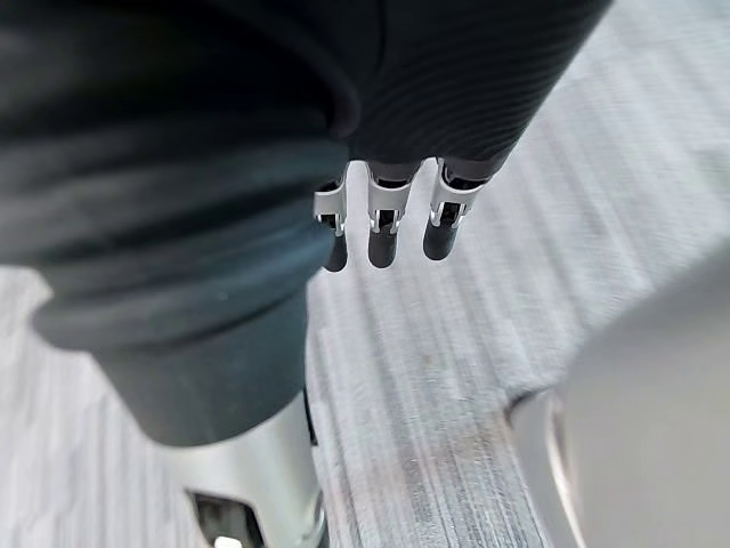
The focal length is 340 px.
- lens-to-point at (493, 320) distance (metres): 0.552
- lens-to-point at (317, 348) distance (metres): 0.671
- lens-to-point at (274, 484) distance (metres): 0.072
- lens-to-point at (489, 489) distance (metres): 0.507
- lens-to-point at (443, 328) distance (metres): 0.581
